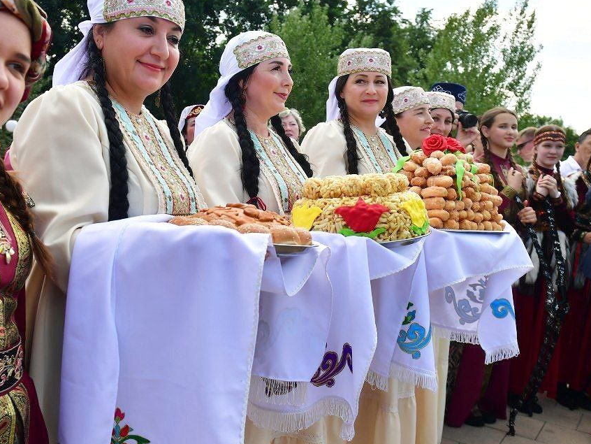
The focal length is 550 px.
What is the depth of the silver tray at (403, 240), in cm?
222.7
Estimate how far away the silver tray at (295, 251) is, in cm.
165.6
